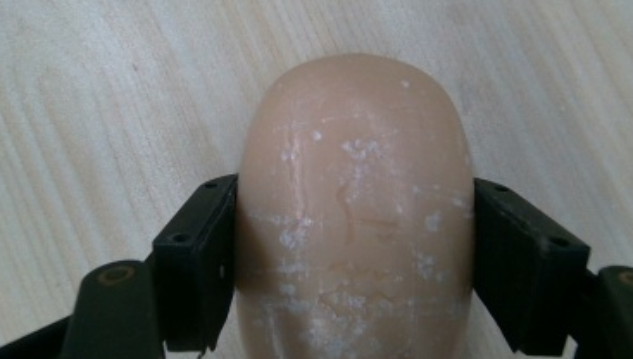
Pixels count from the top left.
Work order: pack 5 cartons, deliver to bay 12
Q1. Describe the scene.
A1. A smooth, rounded tan object that looks like a bar of soap sits between black gripper jaws. Its surface has whitish scuffs and faint marks. Behind it is a pale surface with wood grain.

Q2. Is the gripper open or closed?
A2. It is closed around the tan object, with a jaw against each side.

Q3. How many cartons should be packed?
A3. 5 cartons

Q4. From the spot at 620,277, how far is the spot at 26,114? In centimetres, please. Tell me briefly.
A4. About 14.4 cm.

Q5. What's the z-distance of the spot at 109,226 from the camera? In centimetres, please. Tell me briefly.
A5. 10.7 cm or so.

Q6. Which sits closer to the camera, the spot at 620,277 or the spot at 97,237, in this frame? Tell me briefly.
A6. The spot at 620,277 is nearer the lens.

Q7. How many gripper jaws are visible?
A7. Two

Q8. In this image, which is closer: the soap seen at 354,225 or the spot at 26,114? Tell me briefly.
A8. The soap seen at 354,225 is closest.

